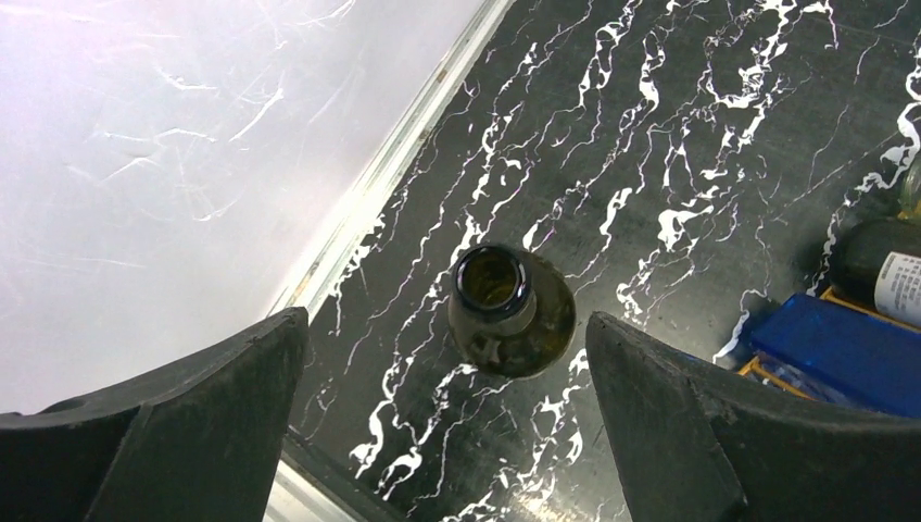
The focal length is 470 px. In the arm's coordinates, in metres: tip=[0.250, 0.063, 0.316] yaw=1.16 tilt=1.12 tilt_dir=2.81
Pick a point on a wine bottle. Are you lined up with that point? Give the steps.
Wine bottle: at (511, 314)
Going straight down, the gripper lands at: (481, 345)
Error right in the image ≈ 0.020 m
Error up in the image ≈ 0.003 m
Image right, in the arm's axes = (cos(yaw), sin(yaw)) = (cos(1.16), sin(1.16)) = (0.399, 0.917)
Image up, in the arm's axes = (-sin(yaw), cos(yaw)) = (-0.917, 0.399)
Move = error right × image right + error up × image up = 0.020 × (0.399, 0.917) + 0.003 × (-0.917, 0.399) = (0.005, 0.020) m
New position = tip + move = (0.250, 0.063) + (0.005, 0.020) = (0.255, 0.083) m
Length of the move = √(0.005² + 0.020²) = 0.021 m
Lined up (within 0.02 m)? 0.021 ≥ 0.02, so no
